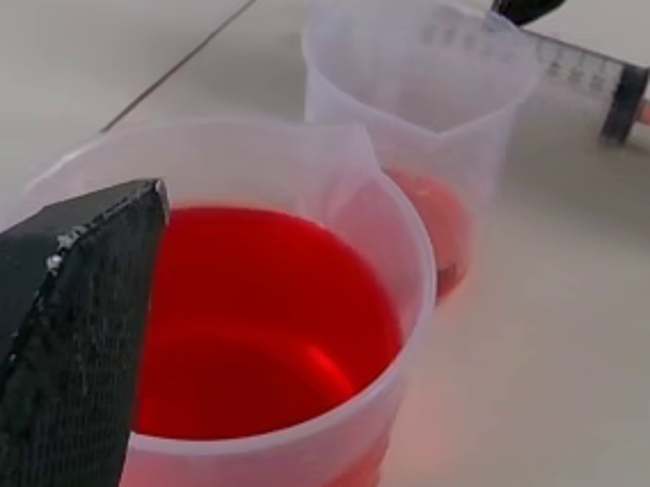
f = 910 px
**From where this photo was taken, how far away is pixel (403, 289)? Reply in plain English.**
Seen from the camera, pixel (403, 289) lies at a depth of 22.0 cm.

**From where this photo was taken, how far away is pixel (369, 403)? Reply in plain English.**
Seen from the camera, pixel (369, 403) lies at a depth of 17.6 cm.

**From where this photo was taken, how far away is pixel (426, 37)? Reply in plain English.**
Seen from the camera, pixel (426, 37) lies at a depth of 31.3 cm.

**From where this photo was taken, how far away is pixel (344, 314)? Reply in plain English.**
Seen from the camera, pixel (344, 314) lies at a depth of 24.2 cm.

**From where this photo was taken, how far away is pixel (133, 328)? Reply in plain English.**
Seen from the camera, pixel (133, 328) lies at a depth of 9.2 cm.

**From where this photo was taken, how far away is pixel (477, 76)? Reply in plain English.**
Seen from the camera, pixel (477, 76) lies at a depth of 31.1 cm.

